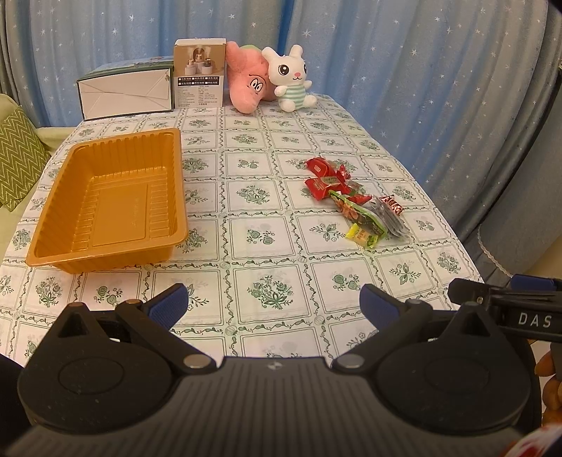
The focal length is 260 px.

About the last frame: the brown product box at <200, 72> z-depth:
0.582 m
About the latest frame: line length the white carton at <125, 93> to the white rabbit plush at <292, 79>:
0.446 m
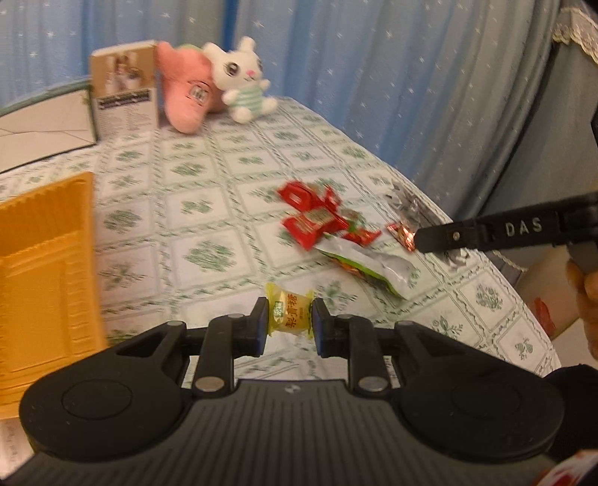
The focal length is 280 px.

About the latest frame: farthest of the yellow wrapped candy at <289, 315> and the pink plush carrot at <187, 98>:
the pink plush carrot
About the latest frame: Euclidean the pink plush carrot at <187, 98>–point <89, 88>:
0.208 m
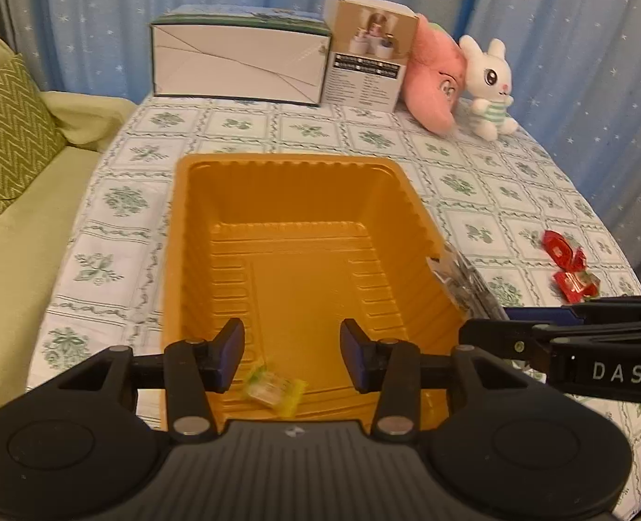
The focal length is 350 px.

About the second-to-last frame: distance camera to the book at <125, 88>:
0.415 m
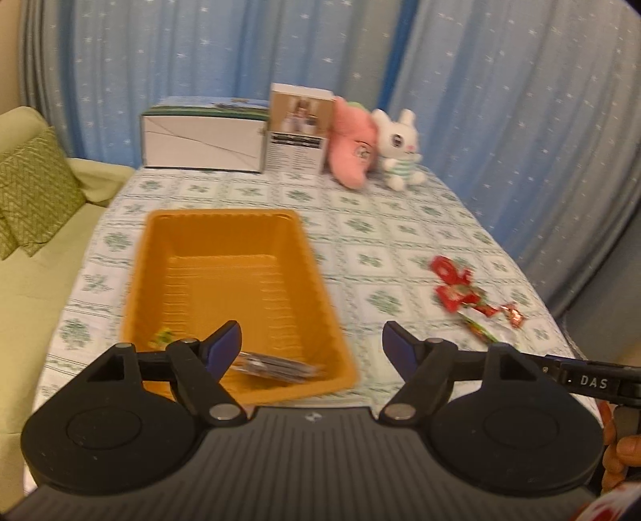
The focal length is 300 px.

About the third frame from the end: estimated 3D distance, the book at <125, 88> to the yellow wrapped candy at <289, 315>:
0.535 m
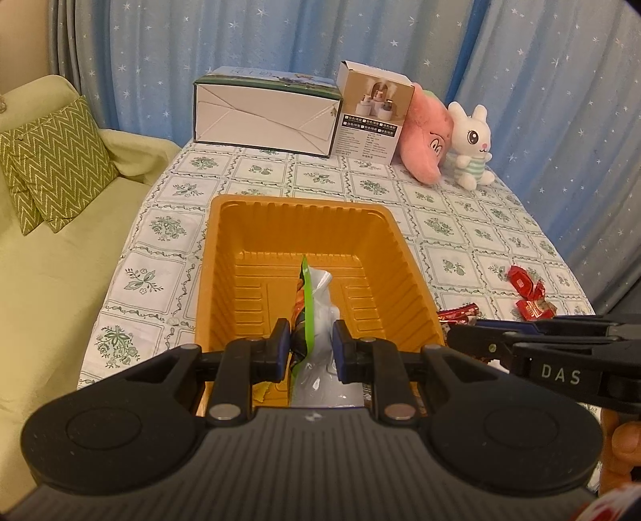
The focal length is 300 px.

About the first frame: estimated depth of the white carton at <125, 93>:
0.547 m
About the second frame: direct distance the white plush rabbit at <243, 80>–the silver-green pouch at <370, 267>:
0.444 m
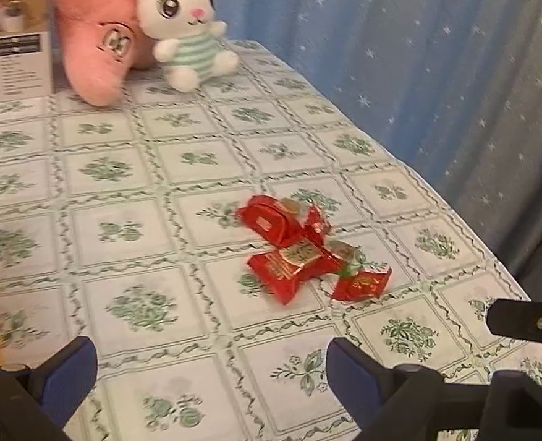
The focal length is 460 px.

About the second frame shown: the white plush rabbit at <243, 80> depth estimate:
0.494 m
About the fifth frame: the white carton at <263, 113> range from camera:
0.508 m
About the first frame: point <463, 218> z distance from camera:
1.179 m
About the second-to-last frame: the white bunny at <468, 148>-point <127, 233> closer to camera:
the white bunny at <468, 148>
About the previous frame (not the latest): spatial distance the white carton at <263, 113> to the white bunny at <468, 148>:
0.424 m
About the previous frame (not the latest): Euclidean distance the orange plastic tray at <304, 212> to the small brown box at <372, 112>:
0.316 m
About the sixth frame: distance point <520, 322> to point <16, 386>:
0.227 m
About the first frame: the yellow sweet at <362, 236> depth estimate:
0.380 m
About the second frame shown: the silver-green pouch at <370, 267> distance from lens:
0.283 m
